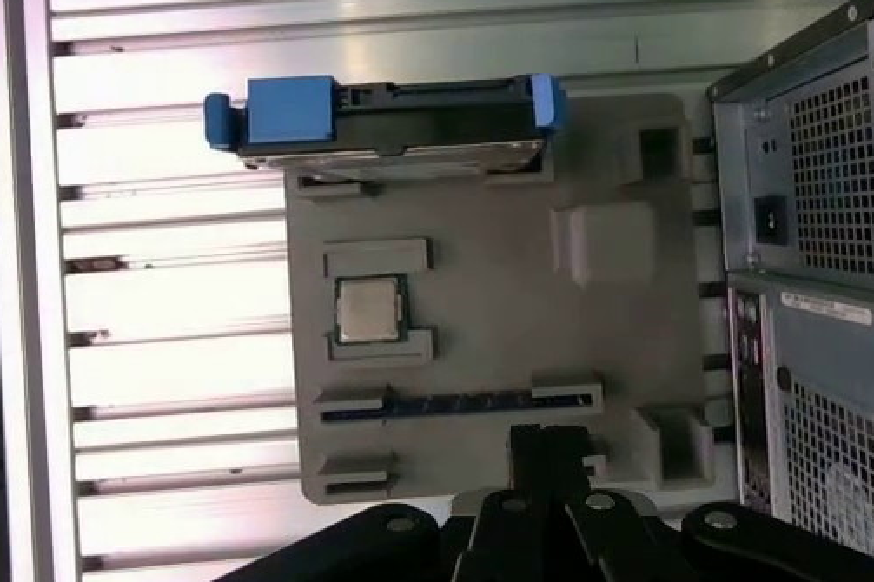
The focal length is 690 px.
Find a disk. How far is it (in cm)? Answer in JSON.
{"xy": [390, 124], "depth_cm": 22.4}
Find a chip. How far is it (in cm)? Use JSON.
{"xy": [369, 311], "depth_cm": 35.8}
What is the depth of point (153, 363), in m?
0.37
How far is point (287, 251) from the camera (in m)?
0.38
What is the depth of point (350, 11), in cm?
38.3
